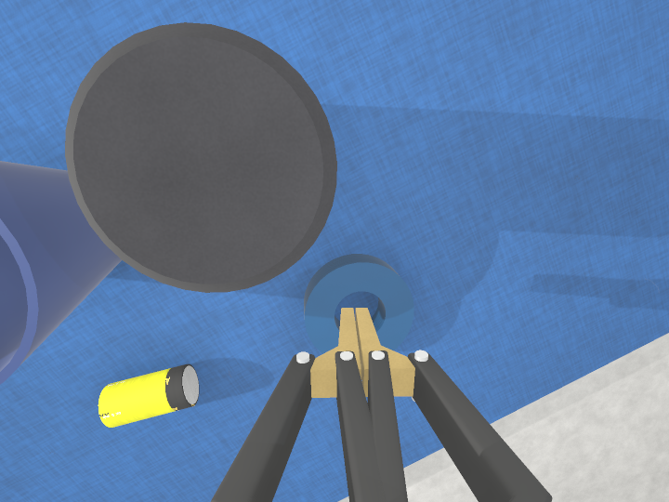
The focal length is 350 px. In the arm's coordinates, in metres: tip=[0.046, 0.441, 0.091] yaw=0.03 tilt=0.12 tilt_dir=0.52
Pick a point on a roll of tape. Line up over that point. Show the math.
Roll of tape: at (351, 280)
Where the gripper would land: (340, 283)
Offset right in the picture ≈ 0.006 m
Offset up in the picture ≈ 0.001 m
Picture right, in the arm's axes = (cos(yaw), sin(yaw)) = (cos(0.03), sin(0.03)) = (1.000, 0.030)
Picture up, in the arm's axes = (-sin(yaw), cos(yaw)) = (-0.030, 1.000)
Move = offset right × picture right + offset up × picture up = 0.006 × (1.000, 0.030) + 0.001 × (-0.030, 1.000) = (0.006, 0.001) m
Goal = tip + move = (0.046, 0.441) + (0.006, 0.001) = (0.052, 0.442) m
Distance to move = √(0.006² + 0.001²) = 0.006 m
Already lined up (within 0.02 m)? 0.006 < 0.02, so yes
